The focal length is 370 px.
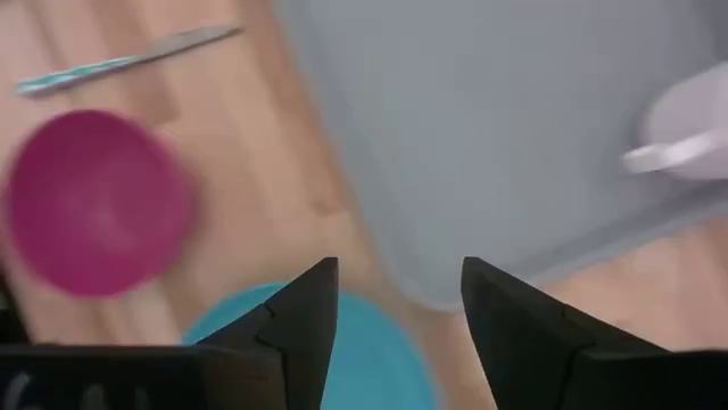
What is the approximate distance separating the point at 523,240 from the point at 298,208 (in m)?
0.200

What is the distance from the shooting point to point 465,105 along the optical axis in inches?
12.38

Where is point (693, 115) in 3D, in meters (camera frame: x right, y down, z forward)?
(0.257, -0.071, 0.285)

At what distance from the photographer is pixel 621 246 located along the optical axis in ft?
0.977

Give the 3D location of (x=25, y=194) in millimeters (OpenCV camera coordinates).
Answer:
(-272, -10, 293)

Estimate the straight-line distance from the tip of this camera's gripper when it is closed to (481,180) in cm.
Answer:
22.6

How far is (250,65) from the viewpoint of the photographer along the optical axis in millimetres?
351

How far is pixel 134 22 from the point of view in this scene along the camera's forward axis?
36.6 cm

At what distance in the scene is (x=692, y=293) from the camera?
30.7 cm

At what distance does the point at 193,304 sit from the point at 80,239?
0.113 meters

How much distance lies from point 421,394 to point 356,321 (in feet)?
0.268

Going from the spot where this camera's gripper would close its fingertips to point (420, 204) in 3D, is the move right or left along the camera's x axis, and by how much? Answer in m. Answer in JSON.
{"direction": "right", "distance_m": 0.038}

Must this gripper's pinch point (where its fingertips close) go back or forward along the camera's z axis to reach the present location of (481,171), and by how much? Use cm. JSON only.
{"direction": "forward", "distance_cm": 20.4}

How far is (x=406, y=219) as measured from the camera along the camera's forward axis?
31.9 centimetres

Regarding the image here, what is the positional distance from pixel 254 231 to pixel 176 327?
0.122 meters

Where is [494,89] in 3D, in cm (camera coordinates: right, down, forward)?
(11.0, -9.9, 31.0)

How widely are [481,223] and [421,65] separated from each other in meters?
0.147

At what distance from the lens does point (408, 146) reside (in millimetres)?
324

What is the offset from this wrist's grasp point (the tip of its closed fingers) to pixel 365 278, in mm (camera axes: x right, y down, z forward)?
(-10, 47, 229)

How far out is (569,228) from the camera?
0.993 ft

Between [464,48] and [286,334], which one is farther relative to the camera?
[464,48]

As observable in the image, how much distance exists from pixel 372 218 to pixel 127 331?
0.881 feet

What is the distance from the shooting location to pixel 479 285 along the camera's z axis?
0.092 meters

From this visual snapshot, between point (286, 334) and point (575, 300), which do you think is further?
point (575, 300)
